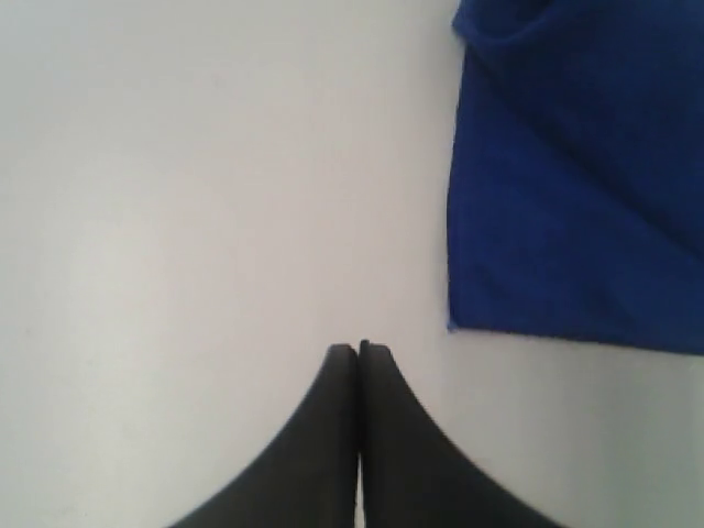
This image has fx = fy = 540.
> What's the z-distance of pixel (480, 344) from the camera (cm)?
about 27.7 centimeters
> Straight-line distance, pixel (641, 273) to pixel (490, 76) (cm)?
about 13.1 centimeters
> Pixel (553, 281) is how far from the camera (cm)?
about 28.3 centimeters
